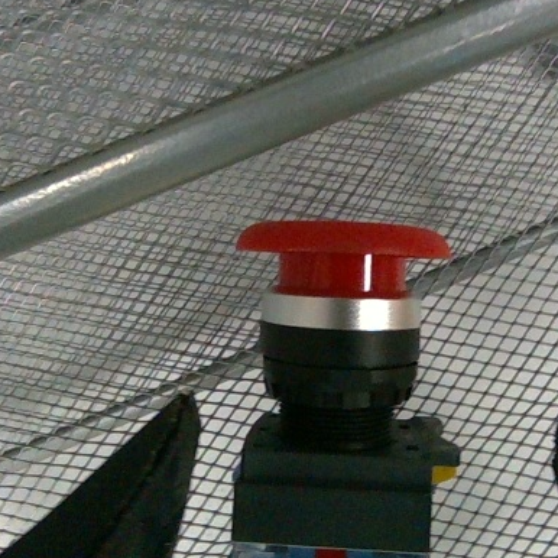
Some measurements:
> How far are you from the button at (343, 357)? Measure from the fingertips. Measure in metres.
0.010 metres.
